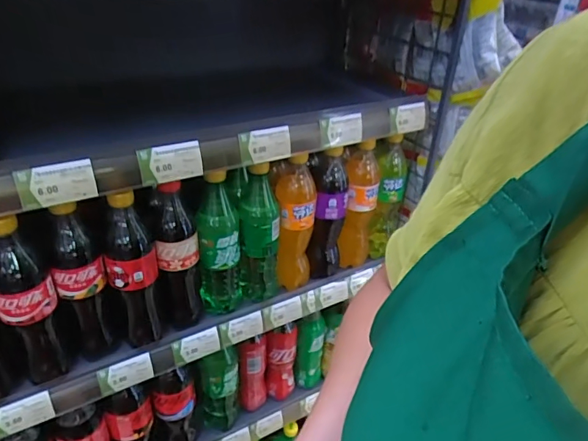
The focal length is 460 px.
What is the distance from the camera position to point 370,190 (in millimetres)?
752

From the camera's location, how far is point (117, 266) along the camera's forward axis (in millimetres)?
564

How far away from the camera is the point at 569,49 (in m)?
0.209

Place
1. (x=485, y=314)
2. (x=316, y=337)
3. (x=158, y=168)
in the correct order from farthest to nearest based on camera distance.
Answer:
1. (x=316, y=337)
2. (x=158, y=168)
3. (x=485, y=314)

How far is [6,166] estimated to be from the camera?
44.1 centimetres

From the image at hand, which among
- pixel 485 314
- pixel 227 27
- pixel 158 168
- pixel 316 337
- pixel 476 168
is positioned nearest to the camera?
pixel 485 314

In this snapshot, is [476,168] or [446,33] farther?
[446,33]

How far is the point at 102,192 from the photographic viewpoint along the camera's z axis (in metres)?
0.489

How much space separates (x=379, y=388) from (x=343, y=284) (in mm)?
578

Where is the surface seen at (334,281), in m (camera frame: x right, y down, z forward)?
(0.072, 0.108, 0.806)

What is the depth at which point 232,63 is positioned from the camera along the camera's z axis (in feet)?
2.630

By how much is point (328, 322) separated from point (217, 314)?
0.942 feet

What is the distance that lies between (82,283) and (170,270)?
11.2cm

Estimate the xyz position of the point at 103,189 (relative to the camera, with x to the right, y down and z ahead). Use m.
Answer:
(-0.206, -0.034, 0.493)

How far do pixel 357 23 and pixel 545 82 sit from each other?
715mm

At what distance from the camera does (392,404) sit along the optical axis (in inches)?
8.97

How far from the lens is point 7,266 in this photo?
50.4 cm

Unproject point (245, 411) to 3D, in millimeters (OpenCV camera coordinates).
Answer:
(-98, 384, 914)

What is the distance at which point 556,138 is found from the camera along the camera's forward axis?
0.205 metres

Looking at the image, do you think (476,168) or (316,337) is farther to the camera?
(316,337)

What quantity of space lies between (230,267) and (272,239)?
7.5 cm

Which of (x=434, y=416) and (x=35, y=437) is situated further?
(x=35, y=437)

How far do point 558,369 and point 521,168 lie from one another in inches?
3.53
